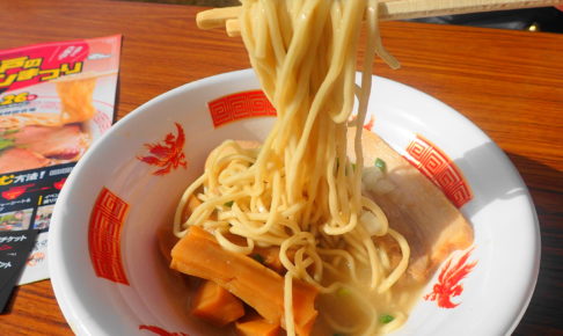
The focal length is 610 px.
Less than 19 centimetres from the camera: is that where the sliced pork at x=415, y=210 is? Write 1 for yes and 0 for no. 0
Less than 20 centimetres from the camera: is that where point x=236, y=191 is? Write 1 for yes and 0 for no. 0
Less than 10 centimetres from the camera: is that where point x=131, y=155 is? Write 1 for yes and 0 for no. 0
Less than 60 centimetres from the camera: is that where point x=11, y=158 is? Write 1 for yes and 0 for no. 1
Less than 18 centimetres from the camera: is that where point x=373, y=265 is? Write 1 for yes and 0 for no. 0
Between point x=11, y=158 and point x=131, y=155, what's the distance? 10.4 centimetres
